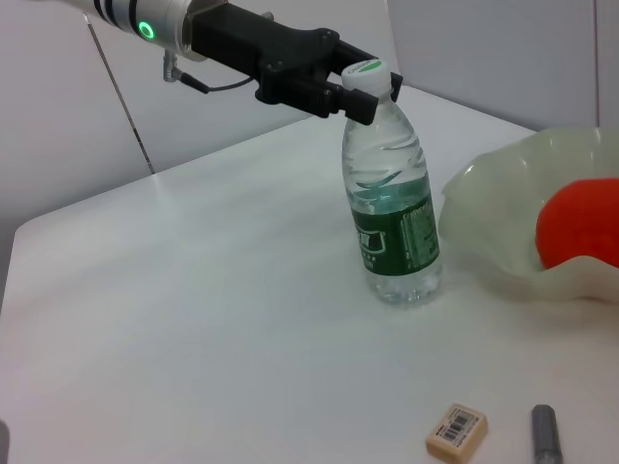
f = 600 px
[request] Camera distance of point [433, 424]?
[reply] 36.2 centimetres.
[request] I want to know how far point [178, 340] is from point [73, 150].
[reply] 43.2 centimetres.
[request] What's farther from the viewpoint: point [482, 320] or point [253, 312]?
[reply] Point [253, 312].
